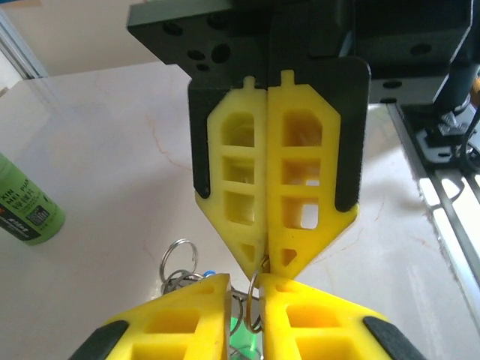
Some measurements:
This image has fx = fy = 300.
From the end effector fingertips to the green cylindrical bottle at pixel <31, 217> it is 290 millimetres.
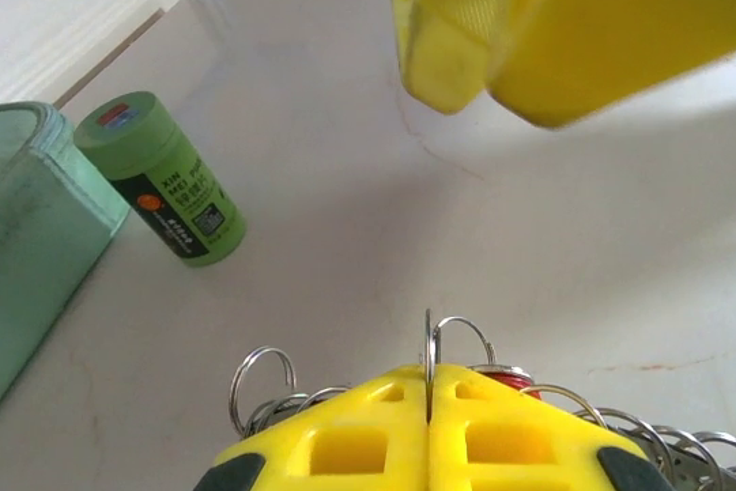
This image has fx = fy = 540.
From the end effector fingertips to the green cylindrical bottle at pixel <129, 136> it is 255 millimetres.
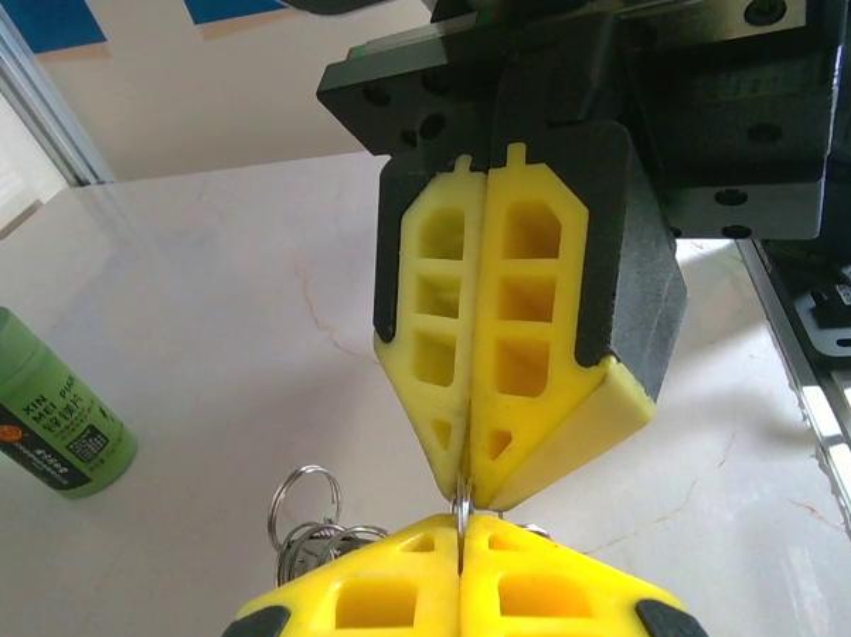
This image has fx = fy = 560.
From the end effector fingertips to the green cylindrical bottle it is 285 millimetres.
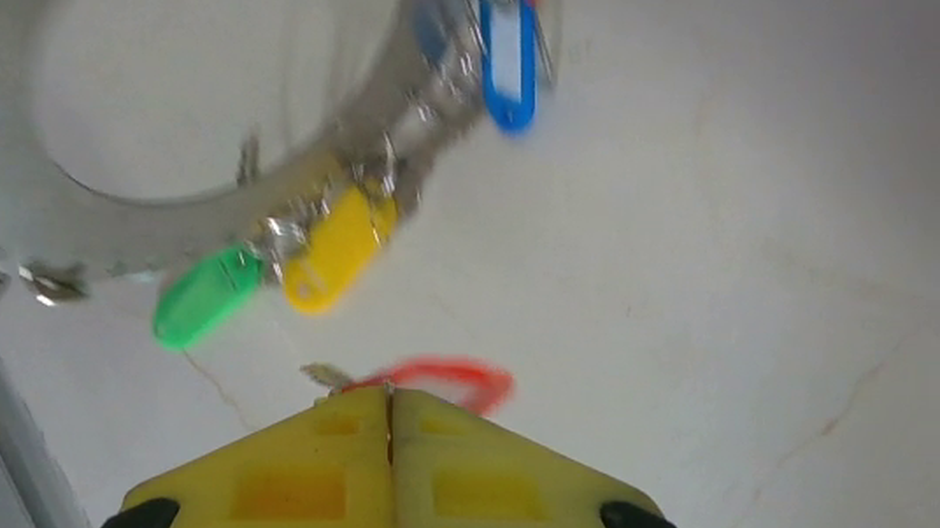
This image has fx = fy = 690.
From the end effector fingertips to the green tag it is 147 millimetres.
